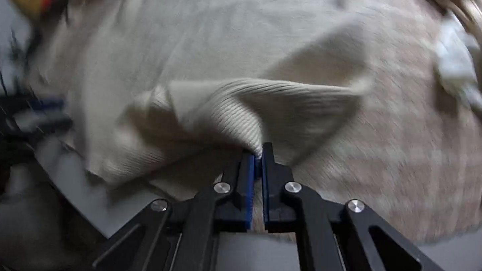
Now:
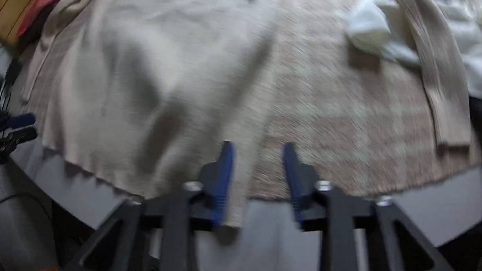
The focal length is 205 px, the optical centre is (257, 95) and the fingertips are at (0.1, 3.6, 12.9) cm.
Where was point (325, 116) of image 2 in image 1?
[410, 162]
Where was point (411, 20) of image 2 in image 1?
out of view
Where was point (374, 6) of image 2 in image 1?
[463, 45]
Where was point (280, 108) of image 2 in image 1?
[372, 150]
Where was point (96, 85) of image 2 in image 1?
[131, 81]
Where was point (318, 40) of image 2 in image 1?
[409, 72]
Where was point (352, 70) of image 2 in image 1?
[436, 114]
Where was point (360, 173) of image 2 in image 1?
[425, 219]
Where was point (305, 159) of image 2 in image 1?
[385, 206]
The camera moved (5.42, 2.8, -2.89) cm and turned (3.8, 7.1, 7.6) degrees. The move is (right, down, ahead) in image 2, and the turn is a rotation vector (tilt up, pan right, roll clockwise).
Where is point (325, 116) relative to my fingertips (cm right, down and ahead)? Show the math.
Same point in image 1: (410, 162)
Lens distortion: too large to triangulate
Estimated depth ≈ 15.9 cm
Right of the camera ≈ 5.5 cm
Down from the camera ≈ 1.7 cm
Offset = (right, down, depth) - fingertips = (5.5, 1.7, 15.9) - (0.1, 3.6, 12.9) = (5.4, -1.9, 3.0) cm
Would closing now pinch that exact spot? no
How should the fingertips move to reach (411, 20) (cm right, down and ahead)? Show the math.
Same point in image 1: out of view, so can't triangulate
Estimated depth ≈ 17.7 cm
Right of the camera ≈ 18.0 cm
Down from the camera ≈ -8.7 cm
Offset = (right, down, depth) - fingertips = (18.0, -8.7, 17.7) - (0.1, 3.6, 12.9) = (17.9, -12.3, 4.8) cm
Would closing now pinch that exact spot? no
